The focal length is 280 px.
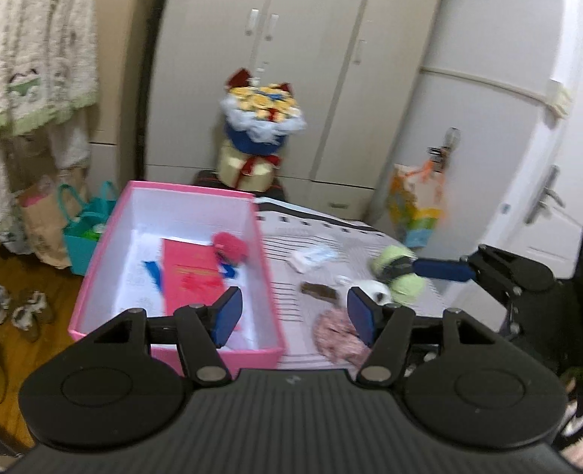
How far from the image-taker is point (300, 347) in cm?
37.5

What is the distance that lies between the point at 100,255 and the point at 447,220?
3.177ft

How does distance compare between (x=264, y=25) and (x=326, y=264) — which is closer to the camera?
(x=326, y=264)

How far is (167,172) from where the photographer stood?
102.2 centimetres

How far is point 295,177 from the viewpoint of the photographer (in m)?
1.187

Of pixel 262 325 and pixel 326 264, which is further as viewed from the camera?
pixel 326 264

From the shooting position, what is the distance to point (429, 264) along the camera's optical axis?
0.217 m

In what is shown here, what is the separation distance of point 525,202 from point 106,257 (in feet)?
3.380

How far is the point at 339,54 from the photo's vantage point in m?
0.889

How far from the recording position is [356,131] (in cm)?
111.3

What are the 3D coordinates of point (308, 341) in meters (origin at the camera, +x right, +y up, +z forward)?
(0.024, -0.151, 0.385)

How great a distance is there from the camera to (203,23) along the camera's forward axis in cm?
71.4

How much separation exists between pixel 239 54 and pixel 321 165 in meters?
0.579

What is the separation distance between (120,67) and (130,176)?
551 mm

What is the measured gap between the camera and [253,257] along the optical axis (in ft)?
1.305

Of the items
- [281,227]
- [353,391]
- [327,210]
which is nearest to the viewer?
[353,391]

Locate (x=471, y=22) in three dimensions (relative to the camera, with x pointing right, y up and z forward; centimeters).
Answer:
(70.5, 82.4, 67.2)

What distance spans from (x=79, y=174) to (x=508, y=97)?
1.611m

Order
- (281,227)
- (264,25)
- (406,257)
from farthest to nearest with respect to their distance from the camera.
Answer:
(264,25) > (281,227) > (406,257)

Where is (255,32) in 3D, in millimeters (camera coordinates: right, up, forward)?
(-125, 706, 778)

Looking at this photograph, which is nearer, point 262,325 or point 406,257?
point 262,325

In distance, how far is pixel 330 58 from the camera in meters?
0.894

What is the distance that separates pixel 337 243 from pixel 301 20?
0.803m
